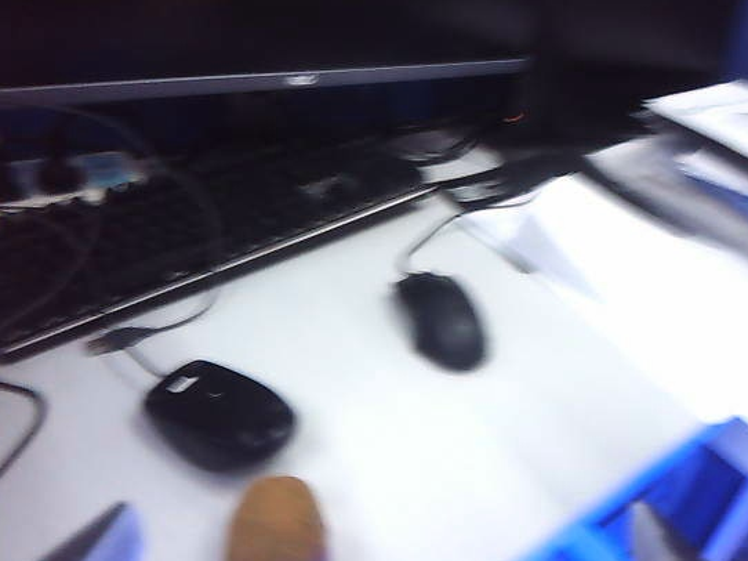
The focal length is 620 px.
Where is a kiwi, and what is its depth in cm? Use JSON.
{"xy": [276, 552], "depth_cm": 30.2}
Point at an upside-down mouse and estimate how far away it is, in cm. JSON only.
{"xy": [220, 415], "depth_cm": 38.3}
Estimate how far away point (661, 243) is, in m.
0.713
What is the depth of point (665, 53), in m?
0.899
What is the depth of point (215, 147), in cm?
68.3
